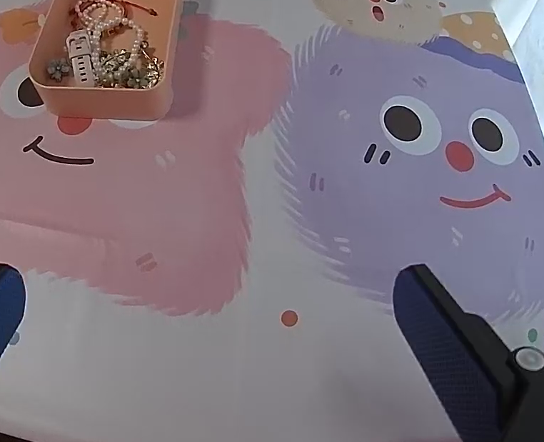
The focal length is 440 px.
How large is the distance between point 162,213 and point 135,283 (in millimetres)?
63

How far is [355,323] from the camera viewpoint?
34.2 centimetres

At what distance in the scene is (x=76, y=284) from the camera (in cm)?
32.1

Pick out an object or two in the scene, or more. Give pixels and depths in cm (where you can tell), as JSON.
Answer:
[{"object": "white watch strap", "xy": [81, 62], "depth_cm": 33.1}, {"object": "pearl bracelet", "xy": [108, 20]}, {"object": "peach-coloured tray", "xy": [176, 9], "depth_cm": 37.3}, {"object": "cartoon-printed table", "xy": [223, 255], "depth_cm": 34.7}]

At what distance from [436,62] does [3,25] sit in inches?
19.83

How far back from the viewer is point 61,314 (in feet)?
1.018

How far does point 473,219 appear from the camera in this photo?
38.7 centimetres

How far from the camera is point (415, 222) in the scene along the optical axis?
1.244 ft

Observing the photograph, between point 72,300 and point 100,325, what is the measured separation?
1.20 inches

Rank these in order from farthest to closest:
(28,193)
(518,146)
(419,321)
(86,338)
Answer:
(518,146) → (28,193) → (86,338) → (419,321)

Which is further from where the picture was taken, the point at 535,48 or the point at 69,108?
the point at 535,48

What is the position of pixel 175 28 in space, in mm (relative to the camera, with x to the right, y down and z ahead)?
(-90, -180, 378)

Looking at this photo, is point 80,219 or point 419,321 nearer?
point 419,321

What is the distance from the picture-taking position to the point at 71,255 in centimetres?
32.7

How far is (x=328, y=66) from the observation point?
42.7 centimetres

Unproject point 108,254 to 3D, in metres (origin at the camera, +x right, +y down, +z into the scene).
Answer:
(-0.129, 0.030, 0.333)

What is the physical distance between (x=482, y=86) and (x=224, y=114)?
0.984 ft

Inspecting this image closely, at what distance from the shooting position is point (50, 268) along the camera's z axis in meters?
0.320
